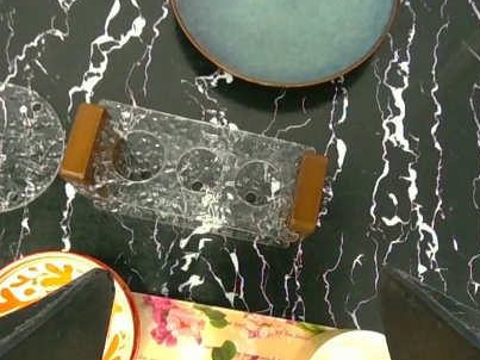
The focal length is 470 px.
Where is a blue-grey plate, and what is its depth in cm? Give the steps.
Pixel: (288, 7)
Edge pixels: (174, 8), (394, 8)
Apparent size = 394 - 174 = 220 px
True size ≈ 20.4 cm
Depth = focal length * true size / apparent size = 470 * 20.4 / 220 = 43.6 cm
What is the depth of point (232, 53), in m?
0.424
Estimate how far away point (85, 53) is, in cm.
43.5
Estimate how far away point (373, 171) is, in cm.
43.0
